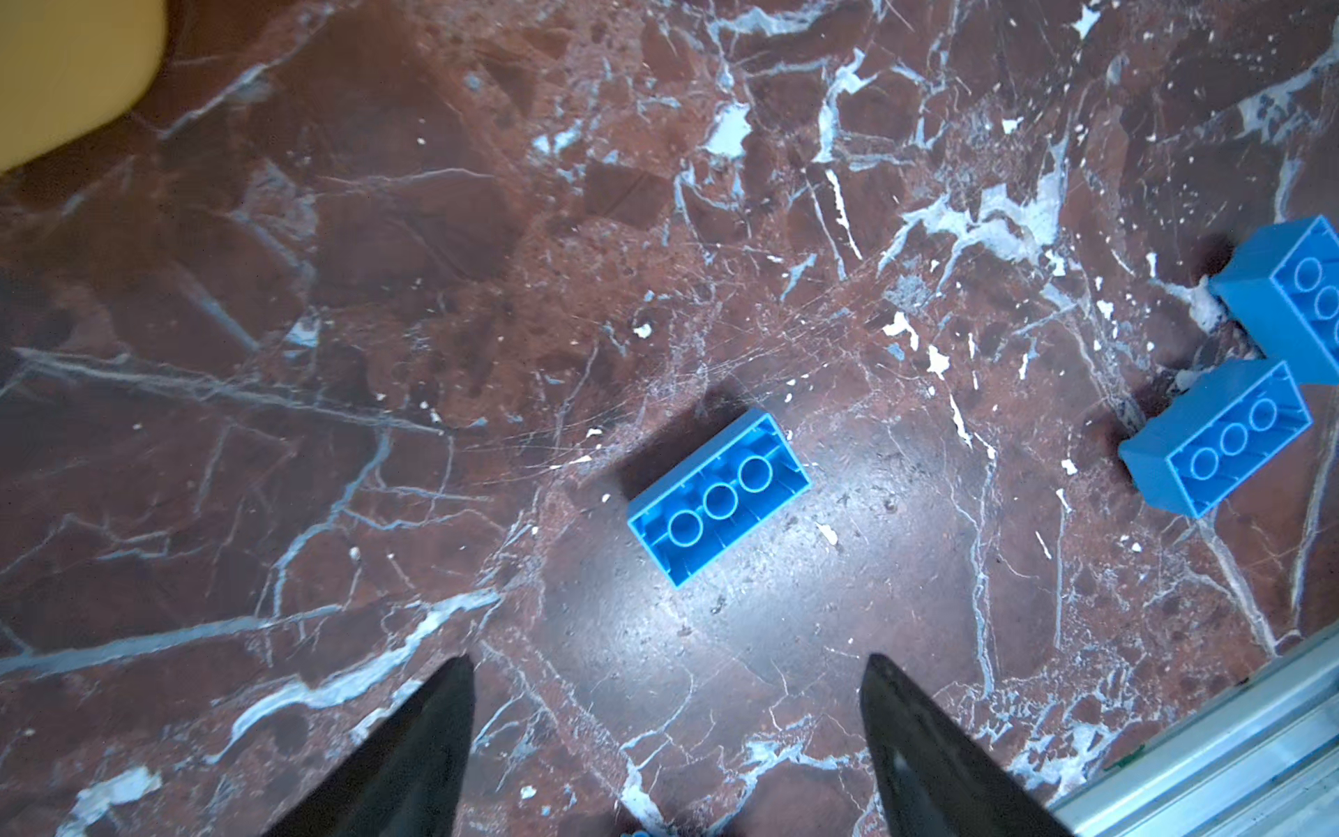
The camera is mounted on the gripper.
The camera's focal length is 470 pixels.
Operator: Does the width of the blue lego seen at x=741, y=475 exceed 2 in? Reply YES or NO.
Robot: NO
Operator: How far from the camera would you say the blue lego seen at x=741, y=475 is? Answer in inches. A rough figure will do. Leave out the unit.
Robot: 7
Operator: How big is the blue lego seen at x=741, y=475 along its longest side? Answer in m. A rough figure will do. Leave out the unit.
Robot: 0.06
